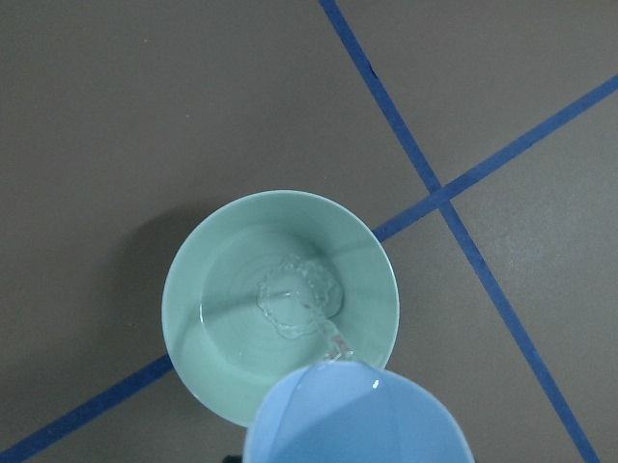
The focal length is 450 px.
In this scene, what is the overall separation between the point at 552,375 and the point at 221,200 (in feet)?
0.823

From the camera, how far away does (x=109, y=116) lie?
260 mm

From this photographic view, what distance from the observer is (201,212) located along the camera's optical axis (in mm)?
265

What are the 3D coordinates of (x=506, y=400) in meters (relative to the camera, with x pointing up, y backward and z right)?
(-0.113, -0.294, 0.130)

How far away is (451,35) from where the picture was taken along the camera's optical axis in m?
0.313

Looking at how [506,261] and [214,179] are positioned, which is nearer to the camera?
[214,179]

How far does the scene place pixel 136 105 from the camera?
0.264 m

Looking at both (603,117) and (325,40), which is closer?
(325,40)

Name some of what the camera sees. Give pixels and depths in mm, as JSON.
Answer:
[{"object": "green bowl", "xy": [184, 300], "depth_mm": 236}]

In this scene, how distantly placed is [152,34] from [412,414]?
0.831 ft

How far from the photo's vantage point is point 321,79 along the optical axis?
28.9 centimetres

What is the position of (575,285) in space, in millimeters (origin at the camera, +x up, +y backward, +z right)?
(-39, -314, 187)

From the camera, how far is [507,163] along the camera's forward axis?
0.312 m

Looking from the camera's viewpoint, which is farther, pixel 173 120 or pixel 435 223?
pixel 435 223

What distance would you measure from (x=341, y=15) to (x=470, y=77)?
0.328 feet

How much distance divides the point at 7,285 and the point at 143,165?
9.7cm

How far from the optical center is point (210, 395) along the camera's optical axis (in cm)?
22.4

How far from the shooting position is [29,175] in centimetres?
24.8
